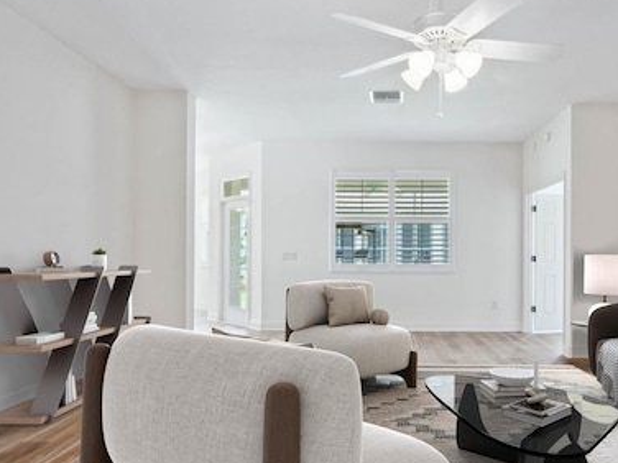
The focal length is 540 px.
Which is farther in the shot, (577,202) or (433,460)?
(577,202)

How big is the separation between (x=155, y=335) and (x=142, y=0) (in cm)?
291

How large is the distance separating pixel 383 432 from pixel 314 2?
272 centimetres

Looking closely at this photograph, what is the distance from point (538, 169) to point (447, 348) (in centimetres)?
246

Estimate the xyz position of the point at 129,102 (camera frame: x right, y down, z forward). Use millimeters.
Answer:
(-1614, -1169, 5353)

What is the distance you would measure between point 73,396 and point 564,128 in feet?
16.4

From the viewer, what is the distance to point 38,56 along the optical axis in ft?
13.3

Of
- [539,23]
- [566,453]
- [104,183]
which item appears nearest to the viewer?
[566,453]

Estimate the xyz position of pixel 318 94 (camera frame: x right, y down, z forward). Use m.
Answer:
(0.11, -1.28, 5.22)

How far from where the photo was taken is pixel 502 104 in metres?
5.25

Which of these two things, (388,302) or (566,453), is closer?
(566,453)

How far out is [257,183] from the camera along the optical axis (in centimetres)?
747

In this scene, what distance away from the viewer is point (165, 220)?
210 inches

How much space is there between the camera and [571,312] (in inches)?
198

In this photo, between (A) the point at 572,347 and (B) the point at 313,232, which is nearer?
(A) the point at 572,347

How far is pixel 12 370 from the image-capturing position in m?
3.70

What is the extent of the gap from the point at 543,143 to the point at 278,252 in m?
3.61

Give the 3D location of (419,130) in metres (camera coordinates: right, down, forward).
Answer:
(1.36, -1.21, 6.45)

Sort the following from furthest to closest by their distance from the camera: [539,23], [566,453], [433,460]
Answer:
[539,23]
[566,453]
[433,460]

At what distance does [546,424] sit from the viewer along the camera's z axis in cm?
190

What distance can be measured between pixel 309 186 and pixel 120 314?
3.63 m

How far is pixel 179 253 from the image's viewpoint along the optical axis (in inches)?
208

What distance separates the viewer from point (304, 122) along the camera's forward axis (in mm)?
6304
